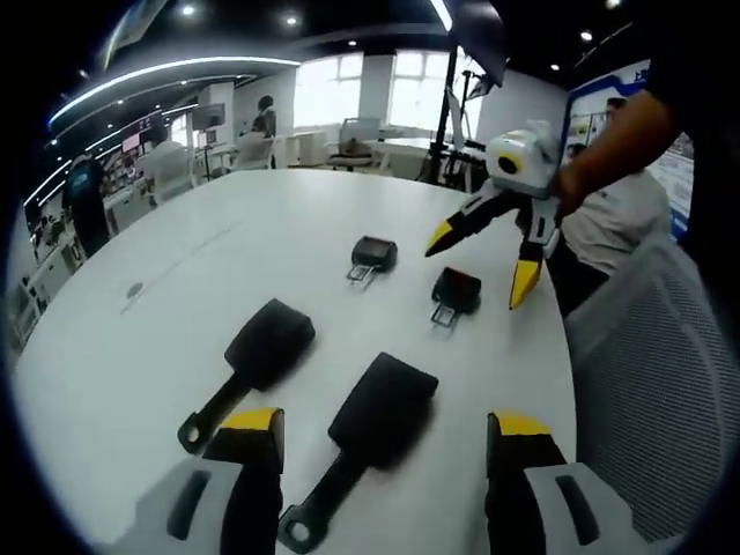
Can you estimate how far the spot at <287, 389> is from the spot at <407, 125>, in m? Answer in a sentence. That's roughly 4.89 m.
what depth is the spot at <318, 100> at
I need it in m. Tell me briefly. About 3.84 m from the camera.
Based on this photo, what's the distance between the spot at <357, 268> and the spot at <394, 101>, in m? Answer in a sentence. My estimate is 4.89 m.
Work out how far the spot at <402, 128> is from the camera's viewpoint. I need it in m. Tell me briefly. Depth: 3.69 m.
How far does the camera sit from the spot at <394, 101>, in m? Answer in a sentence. It's about 3.51 m away.
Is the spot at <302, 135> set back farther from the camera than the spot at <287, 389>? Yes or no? Yes
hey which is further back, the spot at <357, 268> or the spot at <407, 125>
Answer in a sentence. The spot at <407, 125> sits farther back.
